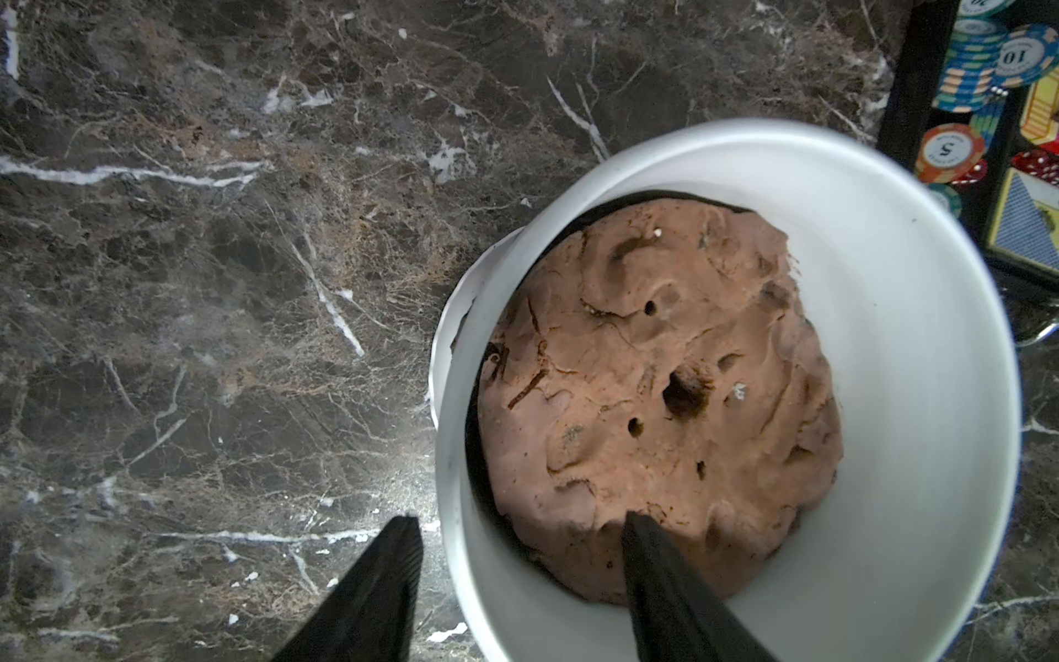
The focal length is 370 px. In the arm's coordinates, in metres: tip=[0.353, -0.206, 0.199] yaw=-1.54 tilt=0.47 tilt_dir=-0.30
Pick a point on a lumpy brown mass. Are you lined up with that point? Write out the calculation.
Lumpy brown mass: at (656, 401)
Where the gripper would land: (481, 386)
Offset right in the picture: about 0.067 m
Offset up in the picture: about 0.017 m, after correcting for the viewing angle (in raw pixels, the point is below the landing spot)
Picture right, in the arm's axes = (cos(yaw), sin(yaw)) = (cos(-1.54), sin(-1.54)) = (0.031, -1.000)
Picture up, in the arm's axes = (-sin(yaw), cos(yaw)) = (1.000, 0.031)
Move = offset right * picture right + offset up * picture up = 0.067 * (0.031, -1.000) + 0.017 * (1.000, 0.031) = (0.019, -0.066) m
New position = tip + move = (0.353, -0.206) + (0.019, -0.066) = (0.372, -0.272) m
Distance to move = sqrt(0.019^2 + (-0.066)^2) = 0.069 m
Lined up (within 0.02 m)? 0.069 >= 0.02, so no
